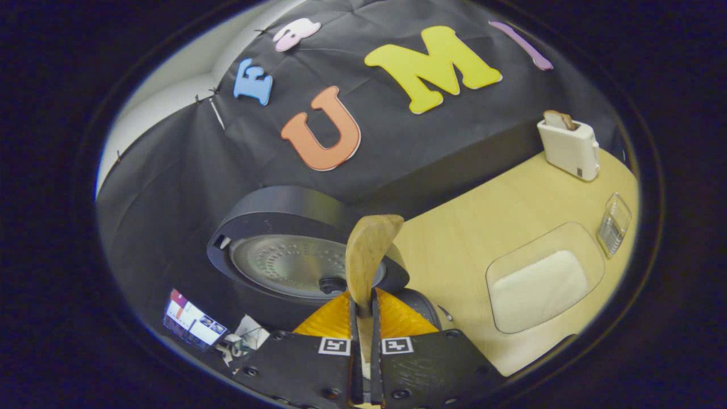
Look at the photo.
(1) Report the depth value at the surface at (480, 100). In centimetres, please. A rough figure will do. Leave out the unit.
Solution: 37
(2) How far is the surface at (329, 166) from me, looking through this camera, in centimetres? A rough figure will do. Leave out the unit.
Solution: 72
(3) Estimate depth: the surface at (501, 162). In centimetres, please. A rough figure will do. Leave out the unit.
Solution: 49
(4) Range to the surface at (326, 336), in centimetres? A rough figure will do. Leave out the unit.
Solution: 8
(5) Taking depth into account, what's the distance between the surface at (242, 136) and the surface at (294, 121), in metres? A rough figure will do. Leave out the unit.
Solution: 0.36
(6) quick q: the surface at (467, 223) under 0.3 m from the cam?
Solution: No
